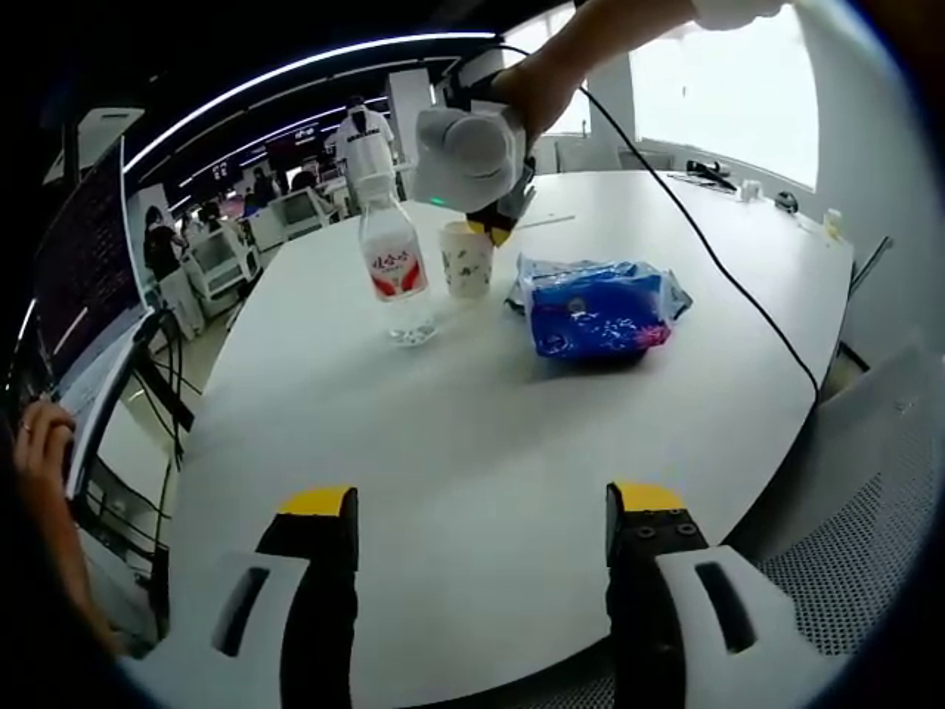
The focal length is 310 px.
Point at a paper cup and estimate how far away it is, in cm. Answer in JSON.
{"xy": [467, 250], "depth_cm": 32.3}
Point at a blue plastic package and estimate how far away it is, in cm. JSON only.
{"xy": [588, 309], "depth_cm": 27.5}
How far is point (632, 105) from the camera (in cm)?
201.6
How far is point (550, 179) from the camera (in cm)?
102.2
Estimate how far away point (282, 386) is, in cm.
30.3
